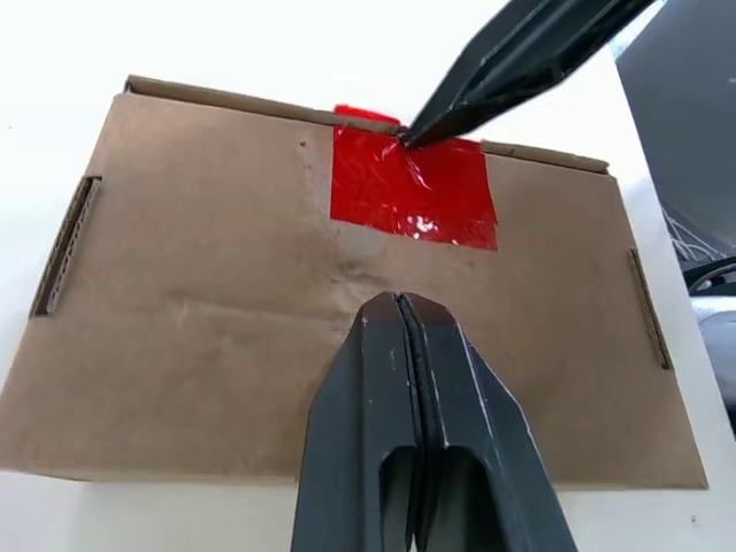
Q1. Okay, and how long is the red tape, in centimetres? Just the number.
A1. 4.5

